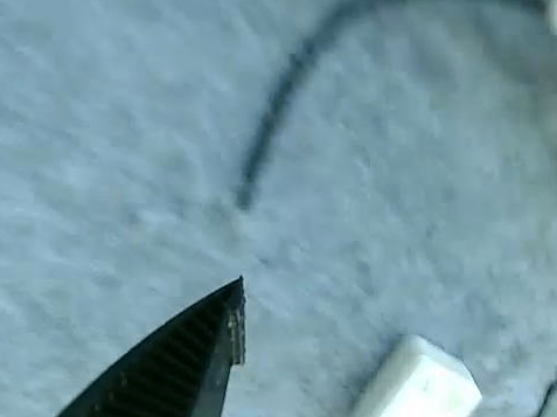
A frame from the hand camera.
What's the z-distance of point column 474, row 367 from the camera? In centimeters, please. I'd say 21.1 cm.
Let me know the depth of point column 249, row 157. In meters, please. Approximately 0.177 m.
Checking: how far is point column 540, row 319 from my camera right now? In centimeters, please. Point column 540, row 319 sits about 20.4 cm away.
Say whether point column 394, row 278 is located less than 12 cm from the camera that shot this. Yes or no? No.
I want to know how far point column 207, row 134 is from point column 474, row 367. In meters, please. Around 0.140 m, point to point.
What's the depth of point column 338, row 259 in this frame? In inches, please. About 7.5 in.
